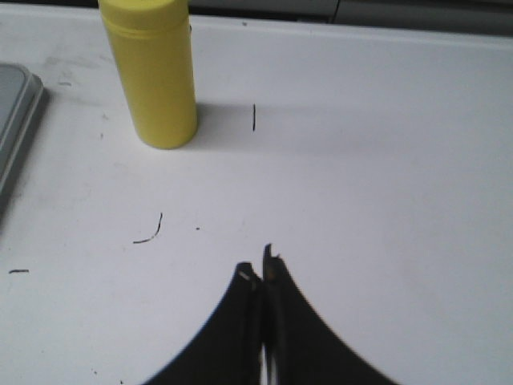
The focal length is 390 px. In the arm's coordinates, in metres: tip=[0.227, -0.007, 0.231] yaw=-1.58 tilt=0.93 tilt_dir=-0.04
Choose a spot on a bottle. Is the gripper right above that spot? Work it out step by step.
Bottle: pixel (148, 32)
Spot straight below the gripper: (250, 382)
Error right in the picture ≈ -0.073 m
Error up in the picture ≈ 0.200 m
Picture right, in the arm's axes = (cos(yaw), sin(yaw)) = (cos(-1.58), sin(-1.58)) = (-0.009, -1.000)
Picture up, in the arm's axes = (-sin(yaw), cos(yaw)) = (1.000, -0.009)
Move = error right × picture right + error up × picture up = -0.073 × (-0.009, -1.000) + 0.200 × (1.000, -0.009) = (0.201, 0.071) m
New position = tip + move = (0.227, -0.007) + (0.201, 0.071) = (0.428, 0.064) m
Length of the move = √(0.201² + 0.071²) = 0.213 m
Lined up (within 0.02 m)? 0.213 ≥ 0.02, so no
